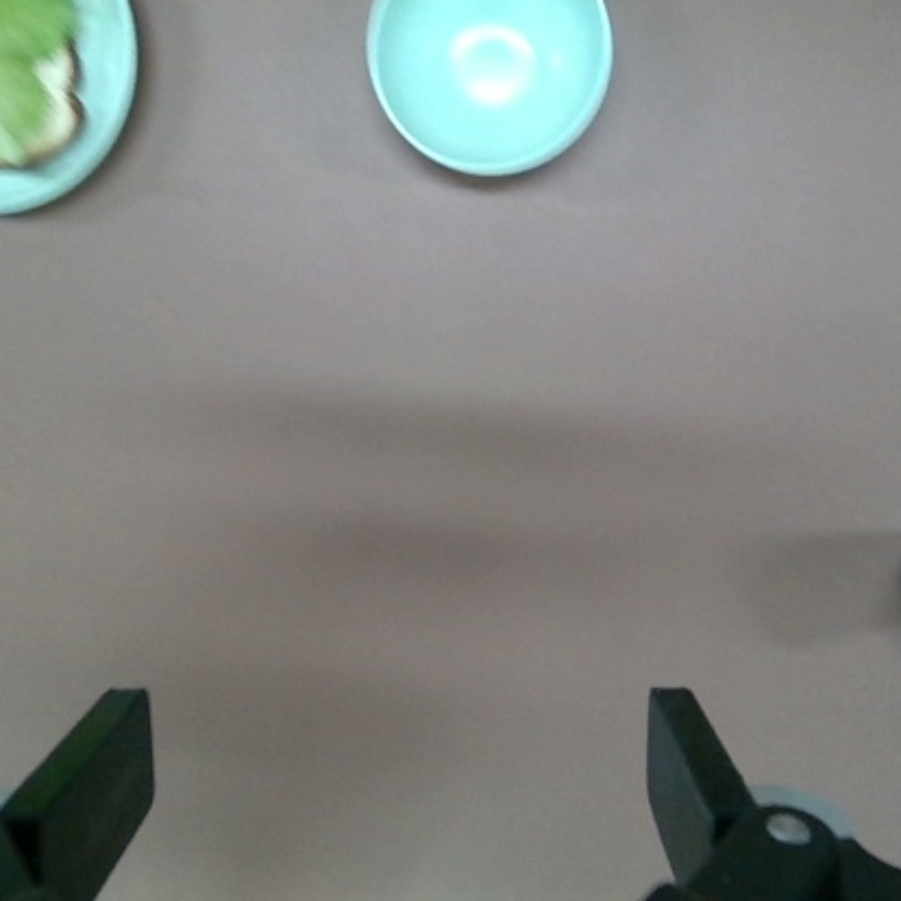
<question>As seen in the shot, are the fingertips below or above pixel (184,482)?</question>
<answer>below</answer>
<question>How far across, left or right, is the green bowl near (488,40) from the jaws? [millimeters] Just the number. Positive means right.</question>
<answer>30</answer>
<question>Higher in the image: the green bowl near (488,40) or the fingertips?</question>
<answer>the green bowl near (488,40)</answer>
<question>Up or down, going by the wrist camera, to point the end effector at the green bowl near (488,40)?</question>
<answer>up</answer>
